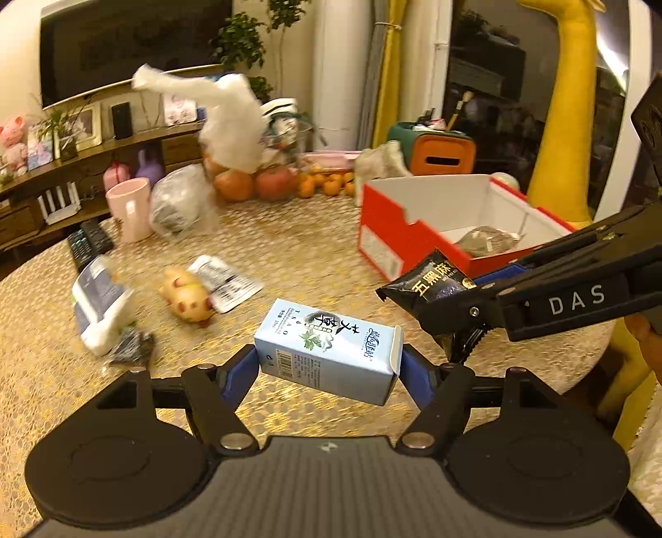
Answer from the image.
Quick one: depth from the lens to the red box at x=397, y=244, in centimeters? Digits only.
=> 37.2
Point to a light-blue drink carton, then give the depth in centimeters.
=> x=327, y=352, 13.1 centimetres
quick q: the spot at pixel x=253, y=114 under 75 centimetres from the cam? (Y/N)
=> Y
